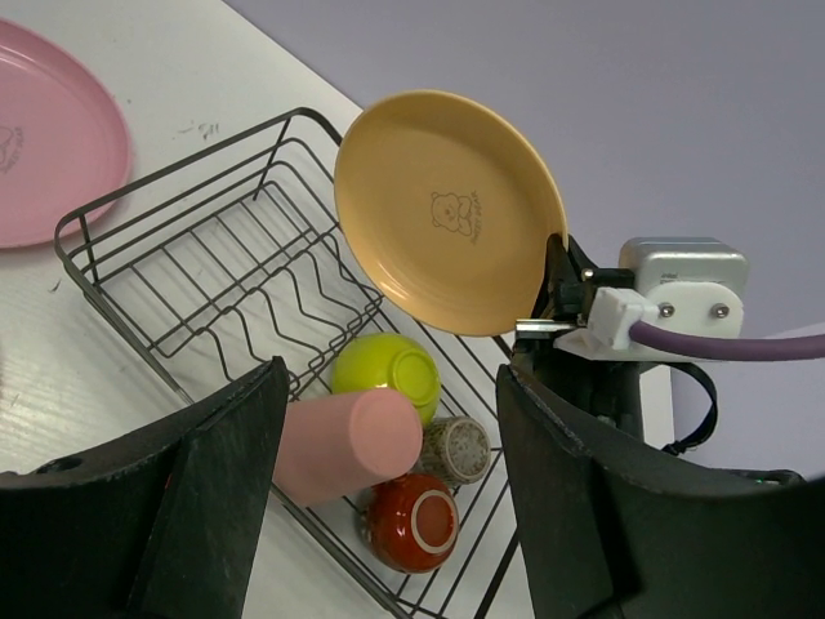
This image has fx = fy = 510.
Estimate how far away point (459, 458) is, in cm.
48.7
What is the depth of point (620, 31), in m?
0.507
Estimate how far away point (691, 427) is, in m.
0.891
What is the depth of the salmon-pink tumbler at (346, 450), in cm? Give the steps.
Real size ≈ 6.7 cm
Edge pixels: (337, 394), (354, 491)
Size in the image = √((354 − 337)² + (491 − 394)²) = 98 px
Depth = focal length × real size / size in the image = 510 × 6.7 / 98 = 34.9 cm
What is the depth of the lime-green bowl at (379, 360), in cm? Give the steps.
Real size ≈ 9.9 cm
Edge pixels: (340, 354), (439, 389)
Size in the image = √((439 − 340)² + (389 − 354)²) = 105 px
Depth = focal length × real size / size in the image = 510 × 9.9 / 105 = 48.1 cm
